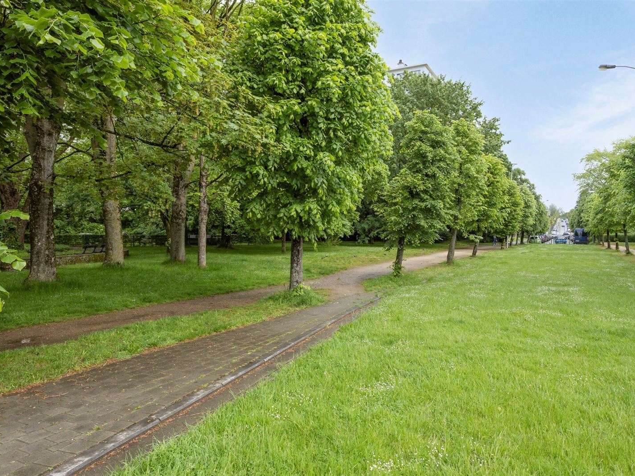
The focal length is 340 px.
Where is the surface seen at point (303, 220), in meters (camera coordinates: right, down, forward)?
(-0.35, -0.48, 9.09)

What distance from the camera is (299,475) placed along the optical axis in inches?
106

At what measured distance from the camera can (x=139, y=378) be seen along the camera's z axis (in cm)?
489

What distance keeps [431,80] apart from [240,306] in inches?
1407

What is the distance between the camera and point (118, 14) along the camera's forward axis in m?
4.64

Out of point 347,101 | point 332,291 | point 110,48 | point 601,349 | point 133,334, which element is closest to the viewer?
point 110,48

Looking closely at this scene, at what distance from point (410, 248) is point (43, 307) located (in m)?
32.6

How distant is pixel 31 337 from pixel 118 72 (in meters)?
5.91

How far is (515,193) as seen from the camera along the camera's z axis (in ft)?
122

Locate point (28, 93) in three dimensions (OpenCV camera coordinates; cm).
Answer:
(-361, -181, 442)

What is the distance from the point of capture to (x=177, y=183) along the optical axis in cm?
1679

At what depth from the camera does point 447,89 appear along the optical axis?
3580 centimetres

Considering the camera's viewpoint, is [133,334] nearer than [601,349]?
No

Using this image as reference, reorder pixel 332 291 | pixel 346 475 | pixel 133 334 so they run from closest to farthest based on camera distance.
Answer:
pixel 346 475 → pixel 133 334 → pixel 332 291

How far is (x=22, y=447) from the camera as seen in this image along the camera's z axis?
3.31 metres

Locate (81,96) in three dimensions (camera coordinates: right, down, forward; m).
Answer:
(-4.13, -2.49, 6.14)

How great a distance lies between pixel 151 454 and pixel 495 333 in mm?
5869

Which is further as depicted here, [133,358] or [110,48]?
[133,358]

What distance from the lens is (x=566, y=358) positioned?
194 inches

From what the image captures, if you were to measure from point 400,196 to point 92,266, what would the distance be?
14.6m

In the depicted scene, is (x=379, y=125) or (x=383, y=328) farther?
(x=379, y=125)

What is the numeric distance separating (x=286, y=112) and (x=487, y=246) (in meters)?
50.1

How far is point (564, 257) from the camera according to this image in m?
27.9
